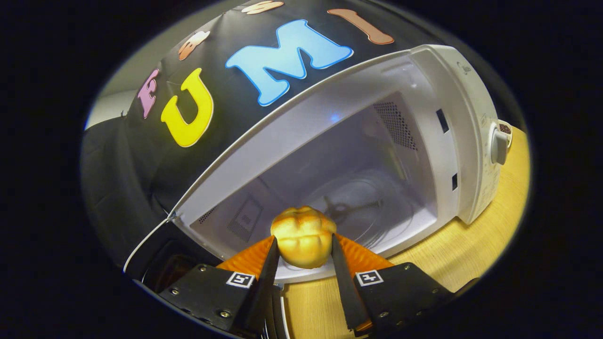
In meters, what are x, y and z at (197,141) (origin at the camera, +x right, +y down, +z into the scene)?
(-0.395, -0.145, 0.449)

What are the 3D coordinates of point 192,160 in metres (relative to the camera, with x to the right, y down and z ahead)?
(-0.434, -0.068, 0.478)

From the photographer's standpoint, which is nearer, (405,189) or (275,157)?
(275,157)

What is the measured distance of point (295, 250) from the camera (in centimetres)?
12.1

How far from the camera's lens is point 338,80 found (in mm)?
84

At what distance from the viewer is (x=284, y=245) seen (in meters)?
0.125

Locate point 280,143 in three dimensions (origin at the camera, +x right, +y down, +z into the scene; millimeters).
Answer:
(-18, -26, 106)

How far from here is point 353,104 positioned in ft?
0.299

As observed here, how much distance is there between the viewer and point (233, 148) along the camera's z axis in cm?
10.9

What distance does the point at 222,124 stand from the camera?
0.425 meters

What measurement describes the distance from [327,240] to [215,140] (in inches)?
19.68

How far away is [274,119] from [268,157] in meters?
0.032

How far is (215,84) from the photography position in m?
0.367

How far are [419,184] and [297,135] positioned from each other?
0.174 meters

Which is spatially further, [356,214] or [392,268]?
[356,214]

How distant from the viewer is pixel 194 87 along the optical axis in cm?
36.6

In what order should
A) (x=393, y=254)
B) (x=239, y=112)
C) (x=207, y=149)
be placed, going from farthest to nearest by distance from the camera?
1. (x=207, y=149)
2. (x=239, y=112)
3. (x=393, y=254)

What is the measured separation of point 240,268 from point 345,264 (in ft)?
0.234

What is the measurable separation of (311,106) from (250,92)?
1.339ft

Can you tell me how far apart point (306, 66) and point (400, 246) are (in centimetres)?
51.3

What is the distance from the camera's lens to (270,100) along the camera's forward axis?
1.275 ft

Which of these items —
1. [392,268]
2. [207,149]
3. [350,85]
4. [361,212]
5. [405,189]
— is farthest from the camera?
[207,149]

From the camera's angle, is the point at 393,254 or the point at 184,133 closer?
the point at 393,254
